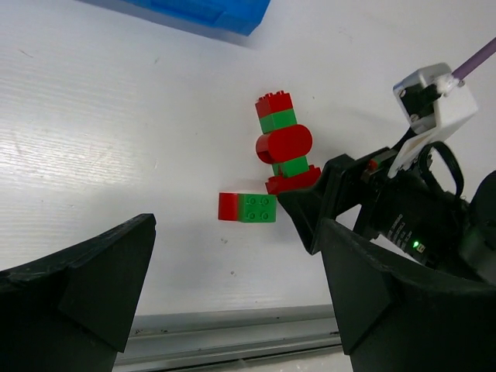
Based on the image, should the gripper go right or left to steer clear of the green brick at (257,207)?
left
Is 80 mm of forward travel enough to carry the fingertips beyond the point where they line up with the green brick at (257,207)? (yes/no)
no
To put the smooth blue plastic bin at (236,15) at the green brick at (257,207), which way in the frame must it move? Answer with up or down.
down
